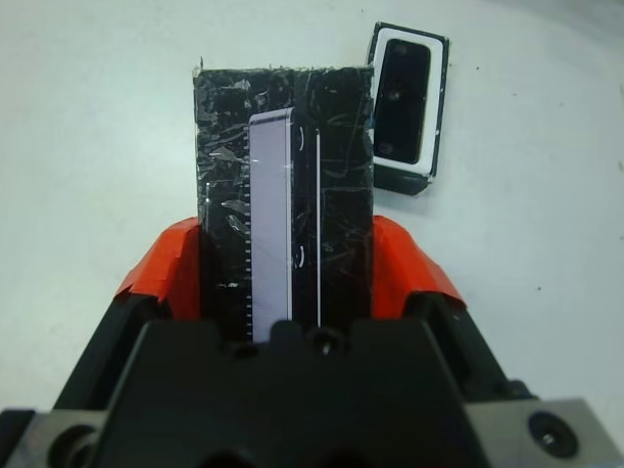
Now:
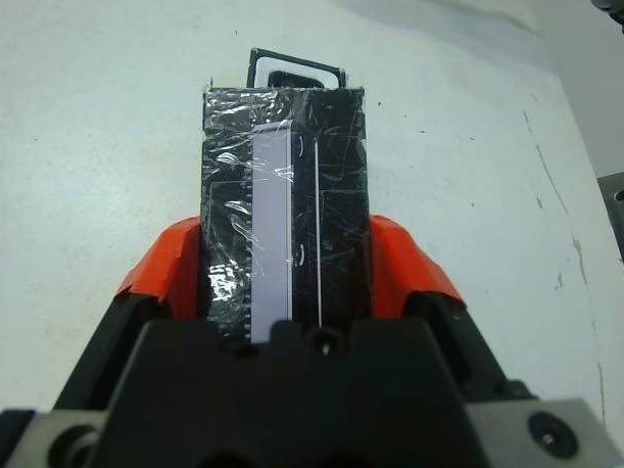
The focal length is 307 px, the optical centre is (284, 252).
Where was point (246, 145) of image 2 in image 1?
moved
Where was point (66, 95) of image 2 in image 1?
[227, 45]
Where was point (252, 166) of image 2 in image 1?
moved
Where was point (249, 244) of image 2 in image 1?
moved
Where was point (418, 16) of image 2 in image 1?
out of view
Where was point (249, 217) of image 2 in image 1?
moved
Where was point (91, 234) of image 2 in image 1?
hidden
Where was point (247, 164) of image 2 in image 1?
moved
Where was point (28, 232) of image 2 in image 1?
hidden
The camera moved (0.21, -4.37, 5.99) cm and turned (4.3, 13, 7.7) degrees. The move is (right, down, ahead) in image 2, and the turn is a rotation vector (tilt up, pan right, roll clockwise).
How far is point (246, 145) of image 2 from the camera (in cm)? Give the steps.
Same point in image 1: it moved, so can't triangulate
Depth ≈ 11.2 cm
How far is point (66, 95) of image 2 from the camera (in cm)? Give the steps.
Same point in image 1: (227, 45)
Lens distortion: small
With the camera's turn undone = (227, 45) rotated by (-4.3, -13, -7.7) degrees = (128, 76)
Shift in x = 128 - 66 = 62 px
Pixels from centre = 128 - 284 = -156 px
Depth = (focal length · move right - pixels from centre · move ahead) / shift = (307 · 0.21 - (-156) · 5.99) / 62 = (64.47 - (-934.44)) / 62 = 998.91 / 62 = 16.1 cm
